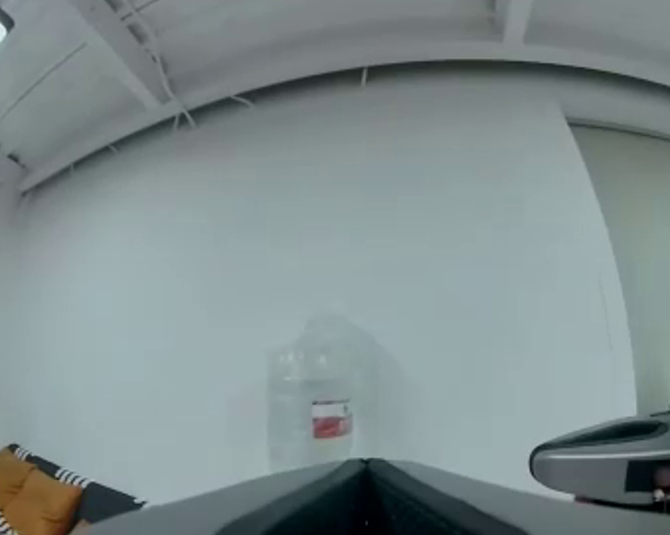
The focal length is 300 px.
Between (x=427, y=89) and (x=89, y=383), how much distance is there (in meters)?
2.29

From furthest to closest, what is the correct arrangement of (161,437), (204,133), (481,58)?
1. (204,133)
2. (481,58)
3. (161,437)

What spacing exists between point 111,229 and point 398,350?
175.4 cm

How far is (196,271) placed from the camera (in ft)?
4.25

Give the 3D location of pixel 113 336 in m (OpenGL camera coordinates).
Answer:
(-1.125, -0.310, -1.304)

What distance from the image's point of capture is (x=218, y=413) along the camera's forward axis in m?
1.03

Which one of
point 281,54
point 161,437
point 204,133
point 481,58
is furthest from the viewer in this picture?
point 204,133

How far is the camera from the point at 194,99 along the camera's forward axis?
1.56 m

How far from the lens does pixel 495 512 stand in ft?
0.17

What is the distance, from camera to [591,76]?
1.24 m

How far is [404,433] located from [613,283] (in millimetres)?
972

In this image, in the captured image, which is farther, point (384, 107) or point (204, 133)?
point (204, 133)

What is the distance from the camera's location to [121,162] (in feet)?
6.01

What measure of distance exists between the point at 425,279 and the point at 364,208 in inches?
15.20

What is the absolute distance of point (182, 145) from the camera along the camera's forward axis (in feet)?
5.51

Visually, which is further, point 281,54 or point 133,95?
point 133,95

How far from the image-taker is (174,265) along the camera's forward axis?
1344 millimetres

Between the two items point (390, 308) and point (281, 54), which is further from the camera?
point (281, 54)

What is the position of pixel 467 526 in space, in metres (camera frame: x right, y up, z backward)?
(0.031, -0.061, -0.050)

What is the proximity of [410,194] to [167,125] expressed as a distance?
1699 millimetres

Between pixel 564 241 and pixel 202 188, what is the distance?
165.6 centimetres

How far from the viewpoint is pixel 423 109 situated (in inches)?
52.67

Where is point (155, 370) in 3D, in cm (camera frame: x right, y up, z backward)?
(-80.9, -42.9, -117.2)
